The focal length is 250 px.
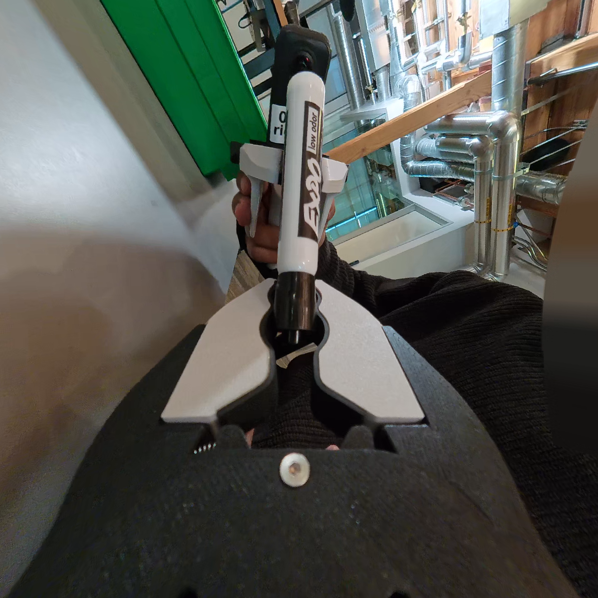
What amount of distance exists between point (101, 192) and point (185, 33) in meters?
0.235

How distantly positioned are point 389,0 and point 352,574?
16.845 feet

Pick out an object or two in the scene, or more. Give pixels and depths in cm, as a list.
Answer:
- black label (308, 168): 10.4 cm
- black knit sleeve (453, 339): 29.0 cm

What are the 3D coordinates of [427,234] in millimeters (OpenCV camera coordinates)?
(1564, -781, 3061)

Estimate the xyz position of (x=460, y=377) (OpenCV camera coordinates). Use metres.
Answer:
(0.165, 0.080, 0.256)

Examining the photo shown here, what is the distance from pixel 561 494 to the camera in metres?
0.178

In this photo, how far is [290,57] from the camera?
20.0cm

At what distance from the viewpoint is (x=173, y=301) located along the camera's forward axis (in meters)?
0.174

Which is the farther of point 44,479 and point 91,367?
point 91,367

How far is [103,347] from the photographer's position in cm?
11.4

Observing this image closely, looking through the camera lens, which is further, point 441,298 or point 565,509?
point 441,298

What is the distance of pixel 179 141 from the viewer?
0.306 metres

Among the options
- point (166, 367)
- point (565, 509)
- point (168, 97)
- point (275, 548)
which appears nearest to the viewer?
point (275, 548)

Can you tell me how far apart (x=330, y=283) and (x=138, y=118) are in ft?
0.954

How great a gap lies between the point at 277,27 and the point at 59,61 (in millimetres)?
1630

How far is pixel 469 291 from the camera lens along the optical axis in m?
0.315

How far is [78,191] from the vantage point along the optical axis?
0.443 ft

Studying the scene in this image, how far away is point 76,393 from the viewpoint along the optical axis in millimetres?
97
